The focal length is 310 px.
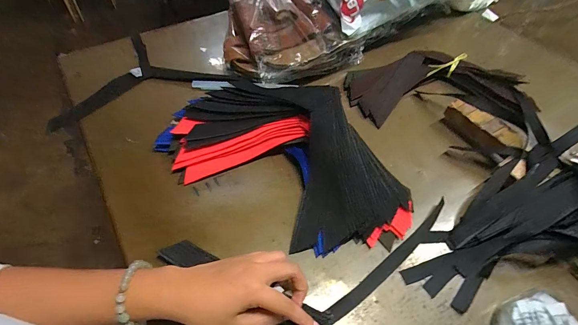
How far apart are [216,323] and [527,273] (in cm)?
35.1

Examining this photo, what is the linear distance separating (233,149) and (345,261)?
0.693 ft

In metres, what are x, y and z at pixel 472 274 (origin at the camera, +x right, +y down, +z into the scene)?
(0.210, 0.128, 0.359)

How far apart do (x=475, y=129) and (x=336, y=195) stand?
24.3 cm

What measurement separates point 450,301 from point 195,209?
31.5 centimetres

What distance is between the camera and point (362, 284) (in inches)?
13.73

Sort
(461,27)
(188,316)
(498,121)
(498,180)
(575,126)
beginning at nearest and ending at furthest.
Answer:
(188,316), (498,180), (498,121), (575,126), (461,27)

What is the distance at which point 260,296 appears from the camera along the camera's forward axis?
0.961 ft

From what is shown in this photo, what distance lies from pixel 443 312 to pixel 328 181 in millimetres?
191

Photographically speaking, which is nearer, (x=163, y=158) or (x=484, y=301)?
(x=484, y=301)

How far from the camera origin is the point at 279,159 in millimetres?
444

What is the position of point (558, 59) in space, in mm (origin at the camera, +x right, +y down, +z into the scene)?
(564, -216, 658)

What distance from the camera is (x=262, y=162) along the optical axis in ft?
1.459

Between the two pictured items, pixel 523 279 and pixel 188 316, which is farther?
pixel 523 279

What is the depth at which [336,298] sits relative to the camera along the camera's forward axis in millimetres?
340

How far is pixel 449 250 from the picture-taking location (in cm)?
37.3

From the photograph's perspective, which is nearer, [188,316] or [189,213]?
[188,316]

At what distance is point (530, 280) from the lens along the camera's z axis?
35.9cm

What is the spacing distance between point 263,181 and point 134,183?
0.175 meters

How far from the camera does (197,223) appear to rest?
0.392m

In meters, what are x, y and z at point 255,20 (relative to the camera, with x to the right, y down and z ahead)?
(-0.060, -0.257, 0.570)

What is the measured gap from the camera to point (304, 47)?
543mm

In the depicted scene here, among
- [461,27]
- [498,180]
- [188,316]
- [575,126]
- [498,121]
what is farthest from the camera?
[461,27]
